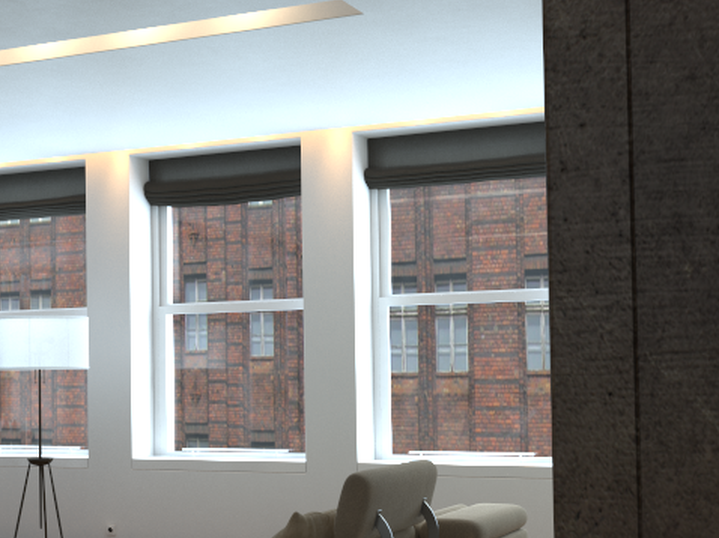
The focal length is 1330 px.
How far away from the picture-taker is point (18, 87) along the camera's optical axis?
7708mm

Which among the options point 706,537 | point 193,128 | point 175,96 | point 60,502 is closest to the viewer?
point 706,537

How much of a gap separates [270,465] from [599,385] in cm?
806

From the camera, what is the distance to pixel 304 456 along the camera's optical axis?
386 inches

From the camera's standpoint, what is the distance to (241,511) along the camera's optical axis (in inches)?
378

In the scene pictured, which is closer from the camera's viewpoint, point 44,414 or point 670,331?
point 670,331

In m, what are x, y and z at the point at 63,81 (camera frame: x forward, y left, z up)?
(7.59, 1.70, 1.08)

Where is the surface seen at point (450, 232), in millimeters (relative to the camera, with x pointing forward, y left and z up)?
(9537, -637, 257)

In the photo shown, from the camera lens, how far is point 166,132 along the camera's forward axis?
9284 mm

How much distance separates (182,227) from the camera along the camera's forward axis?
34.0 ft

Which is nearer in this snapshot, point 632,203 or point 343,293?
point 632,203

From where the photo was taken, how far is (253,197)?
1002 centimetres

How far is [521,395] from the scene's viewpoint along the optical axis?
30.3 feet

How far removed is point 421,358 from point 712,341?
7948 mm

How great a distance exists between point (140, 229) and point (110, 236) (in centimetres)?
24

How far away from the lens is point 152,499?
9877 millimetres

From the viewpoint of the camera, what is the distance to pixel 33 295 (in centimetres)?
1085

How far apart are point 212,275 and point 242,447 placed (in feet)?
4.39

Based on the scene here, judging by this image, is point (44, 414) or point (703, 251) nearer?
point (703, 251)

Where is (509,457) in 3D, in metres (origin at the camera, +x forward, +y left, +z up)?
(9.22, -1.02, -1.30)

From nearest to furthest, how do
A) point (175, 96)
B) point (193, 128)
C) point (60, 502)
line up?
point (175, 96)
point (193, 128)
point (60, 502)

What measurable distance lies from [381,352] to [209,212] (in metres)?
1.80

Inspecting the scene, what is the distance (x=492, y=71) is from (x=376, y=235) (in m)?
2.28
